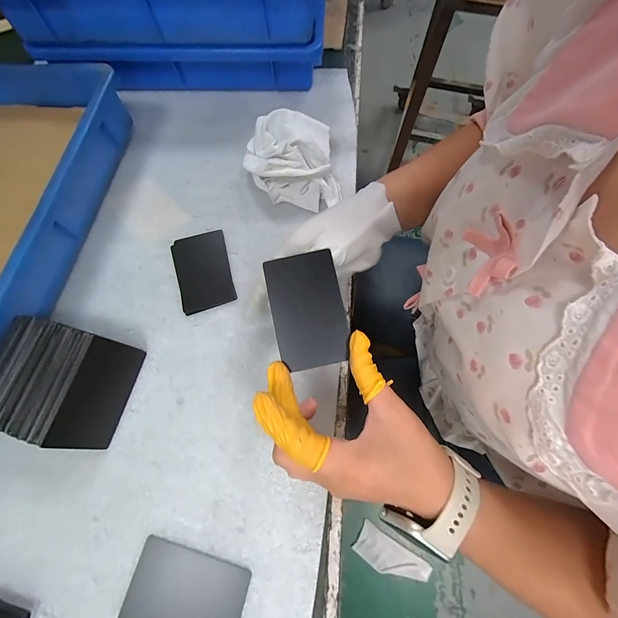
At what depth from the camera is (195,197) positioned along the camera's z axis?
1.167 ft

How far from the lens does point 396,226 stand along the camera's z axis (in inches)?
11.12

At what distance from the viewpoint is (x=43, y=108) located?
0.36 meters

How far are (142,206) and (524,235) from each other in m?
0.36

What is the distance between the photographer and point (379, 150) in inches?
53.72

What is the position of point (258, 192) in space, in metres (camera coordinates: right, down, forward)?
(-0.059, -0.134, 0.354)

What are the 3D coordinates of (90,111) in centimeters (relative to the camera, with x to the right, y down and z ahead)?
(-21.3, -19.3, 29.2)

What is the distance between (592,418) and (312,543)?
212mm

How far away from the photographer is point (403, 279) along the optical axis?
49.1 cm

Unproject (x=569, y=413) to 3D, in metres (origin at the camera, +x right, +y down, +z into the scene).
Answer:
(0.115, 0.045, 0.146)

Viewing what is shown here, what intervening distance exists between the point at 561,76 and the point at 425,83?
648mm

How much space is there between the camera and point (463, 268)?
21.4 cm

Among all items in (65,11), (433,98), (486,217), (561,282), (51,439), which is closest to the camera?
(561,282)

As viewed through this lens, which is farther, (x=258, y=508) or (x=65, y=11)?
(x=65, y=11)

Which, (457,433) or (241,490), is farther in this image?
(457,433)

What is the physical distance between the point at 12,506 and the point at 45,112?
41.0cm

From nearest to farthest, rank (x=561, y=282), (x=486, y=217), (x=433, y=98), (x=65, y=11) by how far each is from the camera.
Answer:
(x=561, y=282) < (x=486, y=217) < (x=65, y=11) < (x=433, y=98)

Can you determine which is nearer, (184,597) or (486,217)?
(486,217)

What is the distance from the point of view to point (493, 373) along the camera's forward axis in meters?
0.18

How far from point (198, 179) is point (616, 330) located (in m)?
0.38

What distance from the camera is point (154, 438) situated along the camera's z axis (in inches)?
10.93

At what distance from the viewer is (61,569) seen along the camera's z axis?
0.25 metres

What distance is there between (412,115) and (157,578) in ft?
3.15
